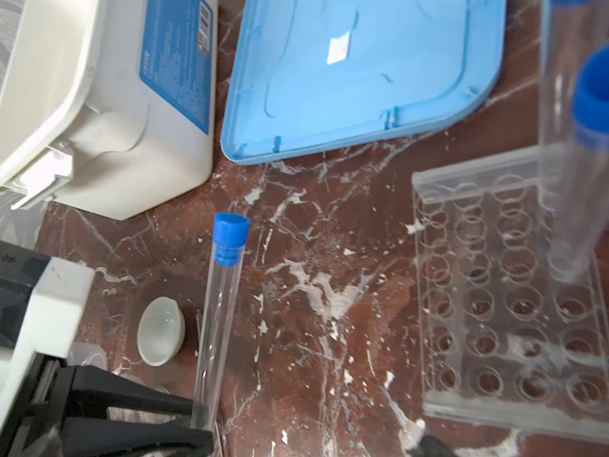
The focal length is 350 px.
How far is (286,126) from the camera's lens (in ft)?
1.152

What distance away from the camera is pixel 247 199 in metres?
0.357

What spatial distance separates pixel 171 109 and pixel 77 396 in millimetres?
264

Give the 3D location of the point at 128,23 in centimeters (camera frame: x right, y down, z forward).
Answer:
(-16.3, -17.7, 30.5)

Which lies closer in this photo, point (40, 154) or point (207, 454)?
point (207, 454)

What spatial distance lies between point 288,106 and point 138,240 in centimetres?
25.2

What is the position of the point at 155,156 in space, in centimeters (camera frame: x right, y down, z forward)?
(-14.9, -6.6, 32.7)

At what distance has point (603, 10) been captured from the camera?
0.116 meters

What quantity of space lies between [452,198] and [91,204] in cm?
38.5

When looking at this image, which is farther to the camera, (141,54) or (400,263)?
(141,54)

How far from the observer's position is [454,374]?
0.750 ft

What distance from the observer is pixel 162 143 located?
0.322 meters

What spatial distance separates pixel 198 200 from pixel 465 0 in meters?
0.288

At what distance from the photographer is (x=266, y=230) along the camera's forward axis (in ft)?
1.091

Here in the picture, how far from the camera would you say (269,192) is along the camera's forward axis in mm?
345

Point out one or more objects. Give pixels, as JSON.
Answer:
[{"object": "clear holed plastic tube rack", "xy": [512, 314]}]

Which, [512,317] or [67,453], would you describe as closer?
[67,453]

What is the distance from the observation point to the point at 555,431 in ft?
0.667
